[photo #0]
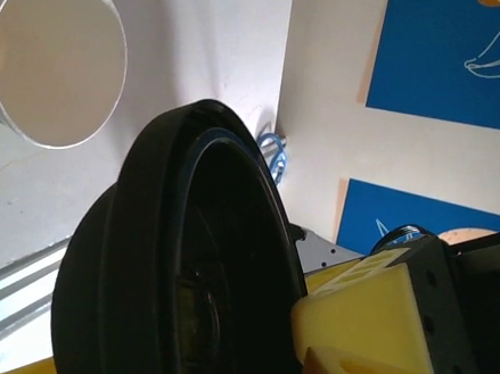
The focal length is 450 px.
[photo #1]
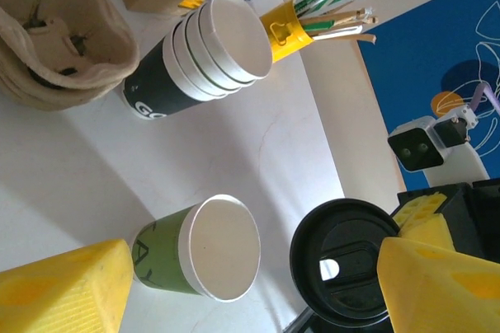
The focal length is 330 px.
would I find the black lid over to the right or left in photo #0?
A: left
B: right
A
